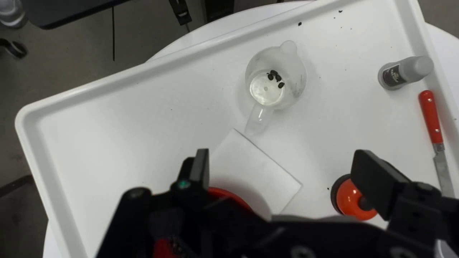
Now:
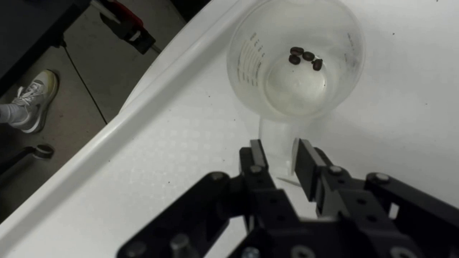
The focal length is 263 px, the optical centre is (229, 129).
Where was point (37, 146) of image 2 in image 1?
[12, 42]
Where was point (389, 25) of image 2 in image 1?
[321, 72]
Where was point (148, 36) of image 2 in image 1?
[189, 16]
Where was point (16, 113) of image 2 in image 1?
[4, 2]
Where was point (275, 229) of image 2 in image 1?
on the gripper
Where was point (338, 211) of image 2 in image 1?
on the gripper
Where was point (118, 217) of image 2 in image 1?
[131, 119]
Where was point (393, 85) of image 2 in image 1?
[310, 103]
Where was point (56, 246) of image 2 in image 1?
[81, 123]
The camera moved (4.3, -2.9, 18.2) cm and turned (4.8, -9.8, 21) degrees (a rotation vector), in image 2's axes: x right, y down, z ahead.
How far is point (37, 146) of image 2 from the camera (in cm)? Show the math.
In image 1: (12, 42)
Lens distortion: small
Corrected for the turn = (12, 42) rotated by (-4.8, 9.8, -21) degrees = (70, 139)
Parallax in x = 70 - 37 = 33 px
Pixels from centre = 70 - 229 = -159 px
Depth = (focal length * move right - pixels from centre * move ahead) / parallax = (263 * 4.3 - (-159) * 18.2) / 33 = (1130.9 - (-2893.8)) / 33 = 4024.7 / 33 = 122.0 cm
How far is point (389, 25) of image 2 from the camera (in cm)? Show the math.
In image 1: (321, 72)
Lens distortion: small
Corrected for the turn = (321, 72) rotated by (-4.8, 9.8, -21) degrees = (347, 52)
Parallax in x = 347 - 389 = -42 px
Pixels from centre = 347 - 229 = 118 px
Depth = (focal length * move right - pixels from centre * move ahead) / parallax = (263 * 4.3 - 118 * 18.2) / (-42) = (1130.9 - 2147.6) / (-42) = -1016.7 / (-42) = 24.2 cm
